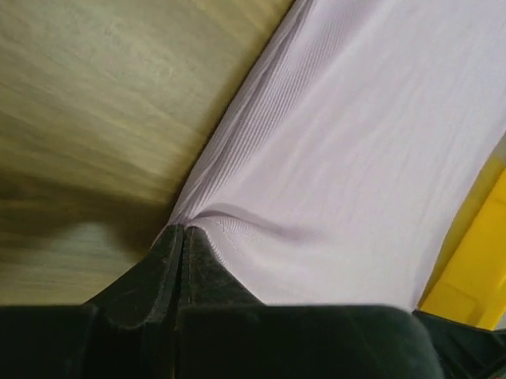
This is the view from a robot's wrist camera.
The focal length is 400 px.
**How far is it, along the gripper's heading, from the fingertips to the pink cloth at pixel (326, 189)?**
Roughly 7.0 cm

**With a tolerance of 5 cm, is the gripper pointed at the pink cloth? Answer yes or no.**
No

